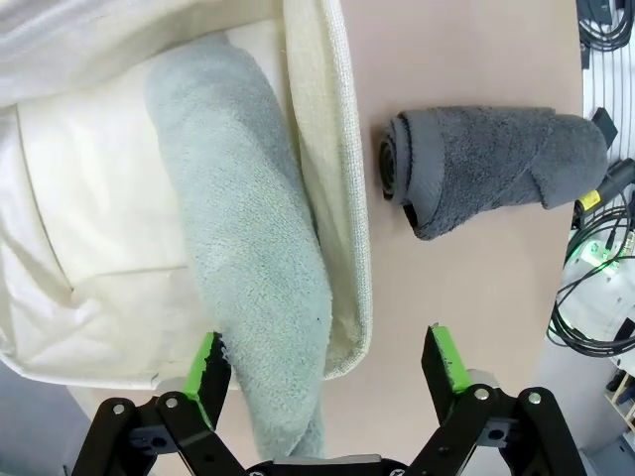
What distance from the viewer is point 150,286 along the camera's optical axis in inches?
11.02

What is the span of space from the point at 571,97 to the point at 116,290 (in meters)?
0.47

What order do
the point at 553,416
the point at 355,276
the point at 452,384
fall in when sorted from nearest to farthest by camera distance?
1. the point at 553,416
2. the point at 452,384
3. the point at 355,276

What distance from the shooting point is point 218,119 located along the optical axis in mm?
183

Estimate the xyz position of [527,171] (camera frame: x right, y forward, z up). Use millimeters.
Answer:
(151, 223, 51)

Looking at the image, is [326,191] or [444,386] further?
[326,191]

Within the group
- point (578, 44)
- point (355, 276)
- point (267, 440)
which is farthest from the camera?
point (578, 44)

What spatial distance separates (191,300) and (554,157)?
298mm

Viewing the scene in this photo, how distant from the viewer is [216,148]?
0.575 feet

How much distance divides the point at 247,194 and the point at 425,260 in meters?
0.22

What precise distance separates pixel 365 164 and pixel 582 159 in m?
0.18

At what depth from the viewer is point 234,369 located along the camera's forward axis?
13.7 cm

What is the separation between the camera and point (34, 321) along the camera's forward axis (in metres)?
0.23

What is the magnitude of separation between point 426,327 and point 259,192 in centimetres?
27.4

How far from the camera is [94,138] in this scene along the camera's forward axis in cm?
24.4

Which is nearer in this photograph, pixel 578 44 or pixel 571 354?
pixel 578 44

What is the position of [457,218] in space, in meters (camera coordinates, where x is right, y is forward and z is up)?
(0.098, 0.234, 0.016)

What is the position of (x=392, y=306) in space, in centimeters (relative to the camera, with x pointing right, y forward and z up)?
(7.6, 34.9, -6.5)

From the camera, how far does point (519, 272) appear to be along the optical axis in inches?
13.91

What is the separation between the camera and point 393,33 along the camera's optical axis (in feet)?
0.80

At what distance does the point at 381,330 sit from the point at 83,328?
0.28 m

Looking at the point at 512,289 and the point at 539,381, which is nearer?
the point at 512,289

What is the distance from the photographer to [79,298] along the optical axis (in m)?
0.27
